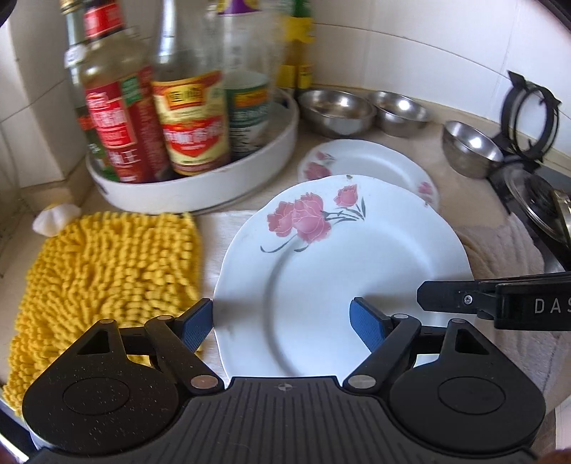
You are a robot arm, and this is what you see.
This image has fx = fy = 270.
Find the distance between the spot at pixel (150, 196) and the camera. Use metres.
~0.230 metres
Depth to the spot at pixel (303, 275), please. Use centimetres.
~15.4 centimetres
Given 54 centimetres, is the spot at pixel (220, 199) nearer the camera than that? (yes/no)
Yes
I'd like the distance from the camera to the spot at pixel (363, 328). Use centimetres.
~12.4 centimetres
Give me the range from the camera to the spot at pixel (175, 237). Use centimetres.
~22.5 centimetres
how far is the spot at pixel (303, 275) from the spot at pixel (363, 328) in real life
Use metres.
~0.047 metres
